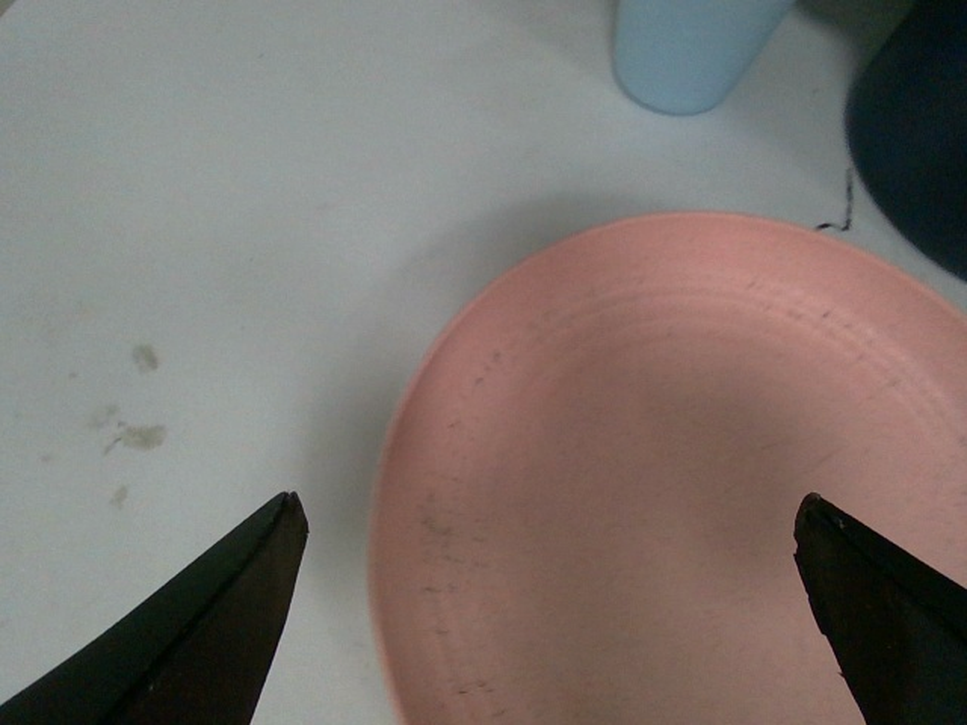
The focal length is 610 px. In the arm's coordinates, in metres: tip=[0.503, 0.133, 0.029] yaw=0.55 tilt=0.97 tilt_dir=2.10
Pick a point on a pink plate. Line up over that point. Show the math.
Pink plate: pixel (612, 434)
Where the gripper would land: (492, 572)
Gap right in the picture ~ 0.040 m
Gap up in the picture ~ 0.047 m
Picture right, in the arm's axes = (cos(yaw), sin(yaw)) = (cos(0.55), sin(0.55)) = (0.853, 0.523)
Picture up, in the arm's axes = (-sin(yaw), cos(yaw)) = (-0.523, 0.853)
Move = gap right * picture right + gap up * picture up = 0.040 * (0.853, 0.523) + 0.047 * (-0.523, 0.853) = (0.010, 0.061) m
New position = tip + move = (0.503, 0.133) + (0.010, 0.061) = (0.513, 0.194) m
Length of the move = sqrt(0.010**2 + 0.061**2) = 0.062 m
Lined up before the move (within 0.02 m)? 0.062 >= 0.02, so no
